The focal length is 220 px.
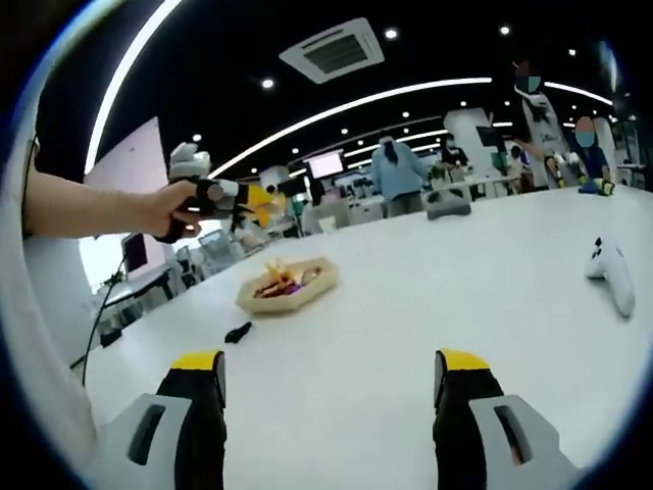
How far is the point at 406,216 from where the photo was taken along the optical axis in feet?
2.998

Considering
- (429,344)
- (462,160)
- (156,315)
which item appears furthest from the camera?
(462,160)

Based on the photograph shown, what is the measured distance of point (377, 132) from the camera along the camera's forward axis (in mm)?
4854

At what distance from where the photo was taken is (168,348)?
0.286 meters

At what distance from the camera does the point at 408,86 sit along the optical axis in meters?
2.660

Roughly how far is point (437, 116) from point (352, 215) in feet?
14.198

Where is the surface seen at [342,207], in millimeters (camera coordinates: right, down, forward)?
(123, -477, 2241)

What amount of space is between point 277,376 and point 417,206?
2.162m

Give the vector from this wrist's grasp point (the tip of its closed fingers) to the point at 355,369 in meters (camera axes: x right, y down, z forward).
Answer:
(0.011, 0.051, 0.049)

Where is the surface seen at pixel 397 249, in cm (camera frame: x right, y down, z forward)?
(15.7, -0.8, 49.1)

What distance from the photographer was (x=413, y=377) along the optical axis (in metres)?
0.144

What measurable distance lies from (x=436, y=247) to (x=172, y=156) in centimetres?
53.2

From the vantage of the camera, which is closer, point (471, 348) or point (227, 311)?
point (471, 348)

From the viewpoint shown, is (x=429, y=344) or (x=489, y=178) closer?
(x=429, y=344)

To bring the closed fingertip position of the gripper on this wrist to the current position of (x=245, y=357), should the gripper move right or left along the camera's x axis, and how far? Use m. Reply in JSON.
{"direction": "left", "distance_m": 0.118}

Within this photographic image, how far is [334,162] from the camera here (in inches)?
113.96

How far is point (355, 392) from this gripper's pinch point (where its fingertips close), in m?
0.062

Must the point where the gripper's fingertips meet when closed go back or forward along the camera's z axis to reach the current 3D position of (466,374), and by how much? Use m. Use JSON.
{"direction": "back", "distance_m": 0.058}

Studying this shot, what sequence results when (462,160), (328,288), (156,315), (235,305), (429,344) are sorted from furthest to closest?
1. (462,160)
2. (156,315)
3. (235,305)
4. (328,288)
5. (429,344)

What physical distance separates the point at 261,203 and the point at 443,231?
1.515 feet

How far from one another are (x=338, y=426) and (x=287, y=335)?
16.2 centimetres

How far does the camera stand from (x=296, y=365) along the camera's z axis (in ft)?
0.660

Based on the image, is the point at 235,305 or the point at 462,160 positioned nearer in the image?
the point at 235,305

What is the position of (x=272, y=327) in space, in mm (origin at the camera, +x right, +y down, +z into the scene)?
(-85, 110, 298)

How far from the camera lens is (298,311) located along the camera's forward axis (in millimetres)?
327

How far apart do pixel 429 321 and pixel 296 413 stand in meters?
0.163

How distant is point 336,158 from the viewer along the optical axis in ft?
9.464
